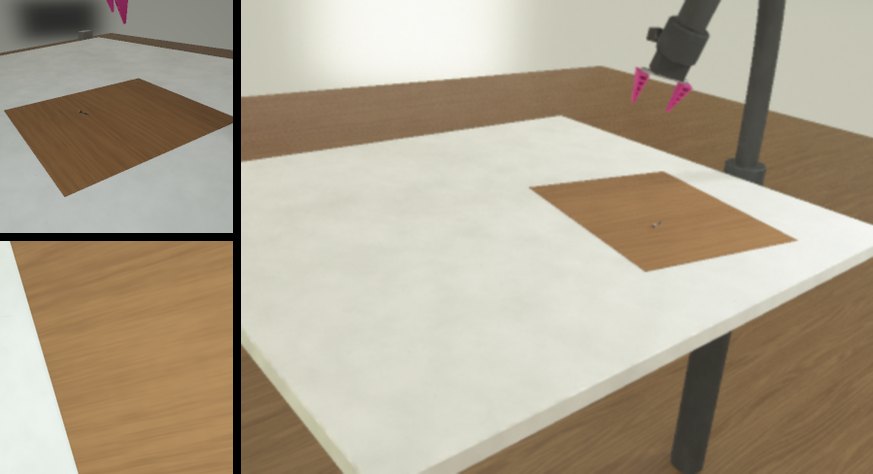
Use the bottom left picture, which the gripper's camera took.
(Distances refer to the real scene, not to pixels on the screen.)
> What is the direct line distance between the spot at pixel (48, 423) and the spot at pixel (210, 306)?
roughly 17.0 centimeters
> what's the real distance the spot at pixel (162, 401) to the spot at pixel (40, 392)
The distance is about 10.8 centimeters.
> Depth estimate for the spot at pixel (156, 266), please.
It's roughly 29.0 centimeters from the lens.
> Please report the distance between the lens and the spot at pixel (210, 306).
27.7 centimeters.
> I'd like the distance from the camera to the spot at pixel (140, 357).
The spot at pixel (140, 357) sits about 30.2 centimeters away.
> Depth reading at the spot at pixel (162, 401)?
Roughly 29.9 centimeters from the viewpoint.
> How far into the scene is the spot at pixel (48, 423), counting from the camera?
34.2 centimeters from the camera.
